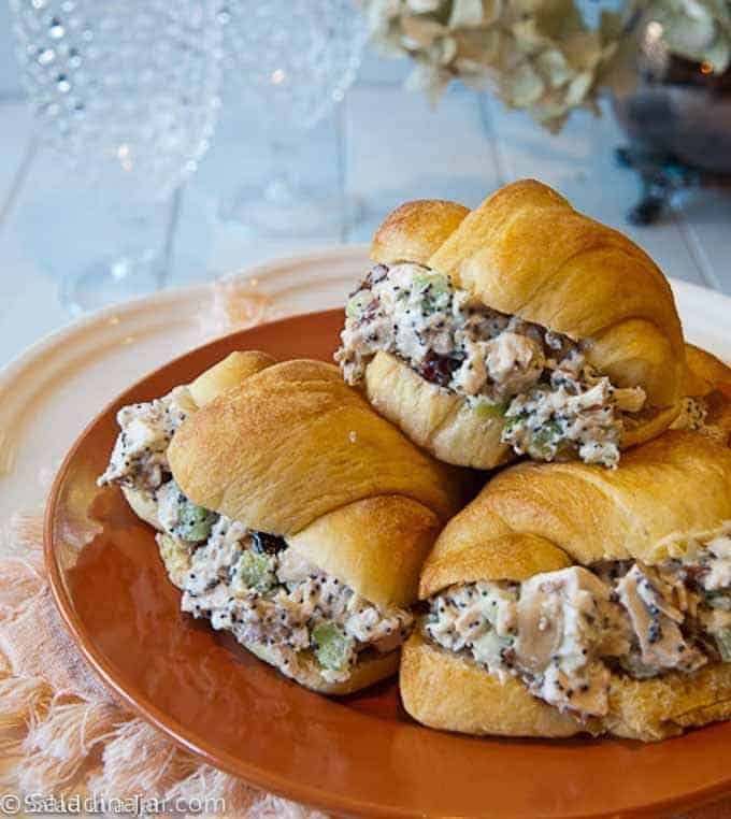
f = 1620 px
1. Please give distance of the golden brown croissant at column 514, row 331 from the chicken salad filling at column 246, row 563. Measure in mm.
About 101 millimetres.
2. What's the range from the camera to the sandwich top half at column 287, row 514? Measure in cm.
45.7 centimetres.
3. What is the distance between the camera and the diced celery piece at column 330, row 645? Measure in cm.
Around 45.1 centimetres.
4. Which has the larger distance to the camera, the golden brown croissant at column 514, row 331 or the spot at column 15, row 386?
The spot at column 15, row 386 is the more distant one.
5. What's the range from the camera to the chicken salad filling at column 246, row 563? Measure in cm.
Its depth is about 46.4 centimetres.
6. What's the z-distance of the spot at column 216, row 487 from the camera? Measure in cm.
The depth is 45.6 centimetres.
